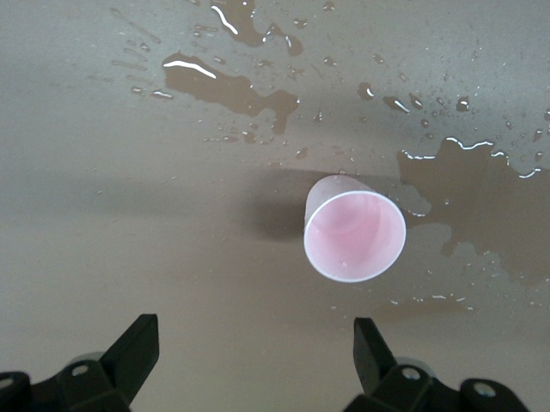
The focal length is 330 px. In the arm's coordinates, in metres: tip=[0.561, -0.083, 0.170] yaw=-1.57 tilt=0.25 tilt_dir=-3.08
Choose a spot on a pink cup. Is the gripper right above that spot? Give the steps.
Pink cup: at (337, 210)
Spot straight below the gripper: (264, 213)
Offset right in the picture ≈ 0.072 m
Offset up in the picture ≈ 0.003 m
Picture right, in the arm's axes = (cos(yaw), sin(yaw)) = (cos(-1.57), sin(-1.57)) = (0.001, -1.000)
Picture up, in the arm's axes = (-sin(yaw), cos(yaw)) = (1.000, 0.001)
Move = offset right × picture right + offset up × picture up = 0.072 × (0.001, -1.000) + 0.003 × (1.000, 0.001) = (0.003, -0.072) m
Goal = tip + move = (0.561, -0.083) + (0.003, -0.072) = (0.564, -0.155) m
Distance to move = √(0.003² + (-0.072)²) = 0.072 m
Lined up (within 0.02 m)? 0.072 ≥ 0.02, so no
